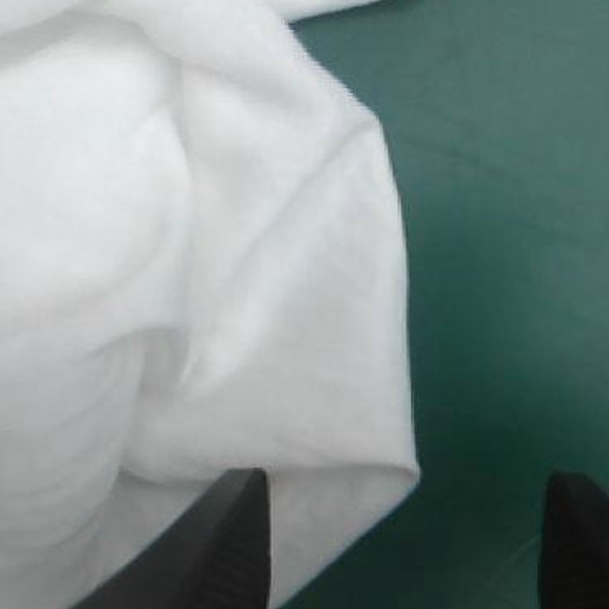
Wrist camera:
1. Hey, is the T-shirt at (x=198, y=253) within 10 cm of your fingertips right now?
yes
